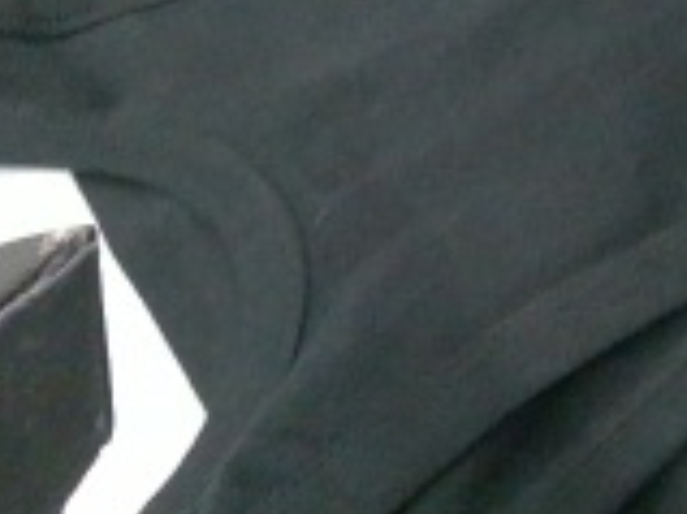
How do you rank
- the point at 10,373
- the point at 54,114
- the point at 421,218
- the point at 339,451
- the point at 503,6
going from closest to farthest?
the point at 10,373
the point at 339,451
the point at 421,218
the point at 503,6
the point at 54,114

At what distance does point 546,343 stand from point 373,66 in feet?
0.289

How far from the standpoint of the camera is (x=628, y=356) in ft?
0.531

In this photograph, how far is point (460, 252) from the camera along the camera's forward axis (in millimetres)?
187

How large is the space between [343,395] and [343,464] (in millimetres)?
14

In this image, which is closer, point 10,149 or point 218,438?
point 218,438

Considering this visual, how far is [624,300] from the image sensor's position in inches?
6.54

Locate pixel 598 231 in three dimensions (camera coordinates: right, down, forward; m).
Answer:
(0.050, -0.005, 0.179)

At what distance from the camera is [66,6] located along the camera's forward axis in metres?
0.269

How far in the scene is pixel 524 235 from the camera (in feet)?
0.603

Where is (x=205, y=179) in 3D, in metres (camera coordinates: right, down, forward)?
(-0.031, -0.018, 0.221)

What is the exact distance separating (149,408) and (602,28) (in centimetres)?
12.8

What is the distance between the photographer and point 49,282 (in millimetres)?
83

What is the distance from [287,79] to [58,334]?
15.4 centimetres

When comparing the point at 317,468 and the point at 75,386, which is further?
the point at 317,468

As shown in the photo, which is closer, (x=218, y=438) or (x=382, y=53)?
(x=218, y=438)

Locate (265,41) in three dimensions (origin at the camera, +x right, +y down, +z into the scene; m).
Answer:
(-0.019, -0.055, 0.238)

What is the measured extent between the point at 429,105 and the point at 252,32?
5.6cm

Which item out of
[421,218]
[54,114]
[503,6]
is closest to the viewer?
[421,218]

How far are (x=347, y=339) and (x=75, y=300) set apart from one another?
0.340 ft

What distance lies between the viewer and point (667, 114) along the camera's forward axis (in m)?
0.188

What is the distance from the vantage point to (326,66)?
22.7 cm

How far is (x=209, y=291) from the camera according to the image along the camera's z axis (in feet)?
0.679
